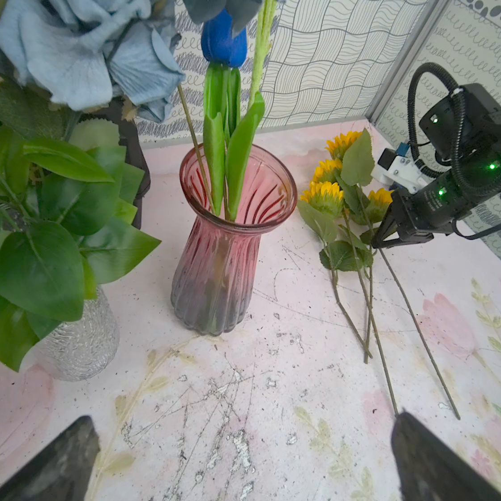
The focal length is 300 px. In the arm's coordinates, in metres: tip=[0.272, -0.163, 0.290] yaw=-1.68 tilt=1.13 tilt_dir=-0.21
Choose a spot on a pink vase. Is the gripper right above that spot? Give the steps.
Pink vase: pixel (212, 280)
Going straight down, the gripper lands at: (188, 483)
Offset right in the picture ≈ 0.001 m
Offset up in the picture ≈ 0.154 m
Picture right, in the arm's axes = (cos(yaw), sin(yaw)) = (cos(-1.68), sin(-1.68)) = (-0.109, -0.994)
Picture up, in the arm's axes = (-sin(yaw), cos(yaw)) = (0.994, -0.109)
Move = offset right × picture right + offset up × picture up = 0.001 × (-0.109, -0.994) + 0.154 × (0.994, -0.109) = (0.153, -0.018) m
Goal = tip + move = (0.272, -0.163) + (0.153, -0.018) = (0.425, -0.181) m
Length of the move = √(0.153² + (-0.018)²) = 0.154 m
Lined up (within 0.02 m)? 0.154 ≥ 0.02, so no
